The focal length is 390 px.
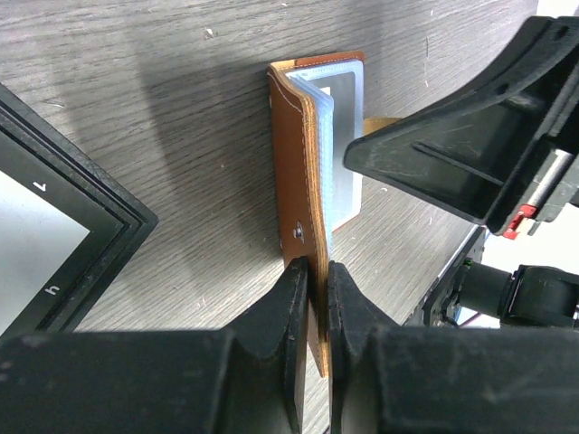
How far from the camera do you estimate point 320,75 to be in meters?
0.191

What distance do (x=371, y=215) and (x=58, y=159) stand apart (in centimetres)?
22.2

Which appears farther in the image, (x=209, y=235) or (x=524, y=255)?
(x=524, y=255)

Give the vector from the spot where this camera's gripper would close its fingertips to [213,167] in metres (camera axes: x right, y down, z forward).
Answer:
(-0.041, -0.039, 0.019)

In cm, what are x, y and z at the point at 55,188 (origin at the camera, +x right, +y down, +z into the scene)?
(-6.0, -0.7, 10.6)

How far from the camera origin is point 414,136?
0.190 metres

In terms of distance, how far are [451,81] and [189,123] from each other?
284 mm

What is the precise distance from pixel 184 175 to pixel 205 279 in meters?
0.050

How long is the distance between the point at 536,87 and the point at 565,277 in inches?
13.54

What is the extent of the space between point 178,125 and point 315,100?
0.202 ft

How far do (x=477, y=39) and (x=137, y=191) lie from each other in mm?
367

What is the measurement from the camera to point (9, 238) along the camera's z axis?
0.331 feet

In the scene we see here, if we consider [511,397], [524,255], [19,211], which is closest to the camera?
[511,397]

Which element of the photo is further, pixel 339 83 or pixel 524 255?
pixel 524 255

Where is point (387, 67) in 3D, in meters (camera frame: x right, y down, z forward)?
(0.066, -0.100, 0.256)

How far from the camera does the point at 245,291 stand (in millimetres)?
203

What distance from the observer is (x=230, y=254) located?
7.43 inches

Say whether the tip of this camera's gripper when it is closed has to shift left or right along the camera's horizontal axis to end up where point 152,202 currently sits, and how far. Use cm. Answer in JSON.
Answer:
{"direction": "left", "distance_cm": 6.1}

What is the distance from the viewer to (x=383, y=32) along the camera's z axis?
9.51 inches

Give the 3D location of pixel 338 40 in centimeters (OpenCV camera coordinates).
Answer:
(2.7, -9.6, 21.1)

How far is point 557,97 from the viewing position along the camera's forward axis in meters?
0.163

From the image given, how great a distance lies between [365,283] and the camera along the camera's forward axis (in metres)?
0.310

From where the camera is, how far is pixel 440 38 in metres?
0.305

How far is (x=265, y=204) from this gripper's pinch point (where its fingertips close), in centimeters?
6.0

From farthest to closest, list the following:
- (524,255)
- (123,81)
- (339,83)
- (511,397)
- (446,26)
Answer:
1. (524,255)
2. (446,26)
3. (339,83)
4. (123,81)
5. (511,397)

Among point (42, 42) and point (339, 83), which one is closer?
point (42, 42)

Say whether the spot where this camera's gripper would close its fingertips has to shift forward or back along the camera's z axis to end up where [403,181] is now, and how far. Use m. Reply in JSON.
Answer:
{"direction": "forward", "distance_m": 0.053}
